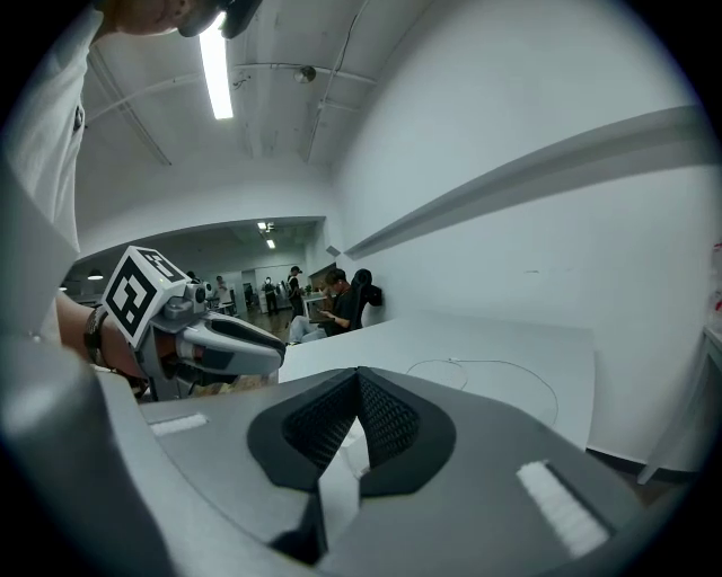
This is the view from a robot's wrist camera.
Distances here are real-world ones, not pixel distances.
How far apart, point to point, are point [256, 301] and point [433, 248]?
5.41 meters
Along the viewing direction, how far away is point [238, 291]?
4.65 meters
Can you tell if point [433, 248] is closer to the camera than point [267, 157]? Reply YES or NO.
YES
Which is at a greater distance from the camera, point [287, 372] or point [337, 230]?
Point [337, 230]
